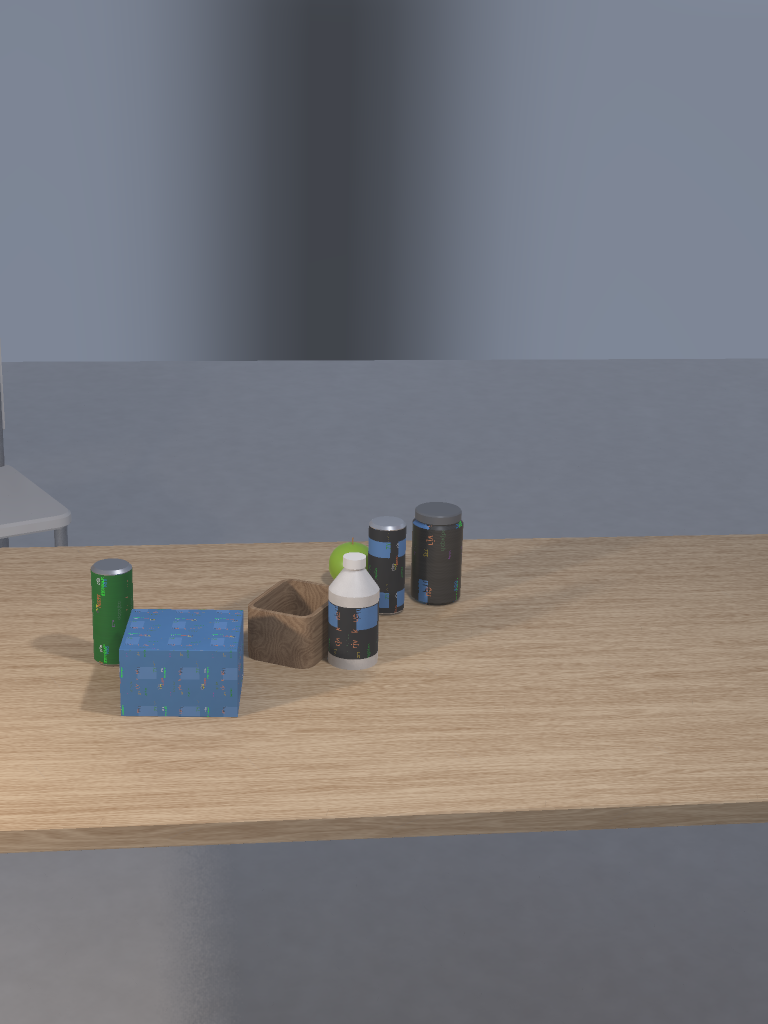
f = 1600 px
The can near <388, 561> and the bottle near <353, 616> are 0.19 meters apart.
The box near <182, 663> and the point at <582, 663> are 0.55 meters apart.
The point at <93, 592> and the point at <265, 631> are 0.23 meters apart.
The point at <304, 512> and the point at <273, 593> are 2.64 meters apart.
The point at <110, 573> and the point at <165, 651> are 0.17 meters apart.
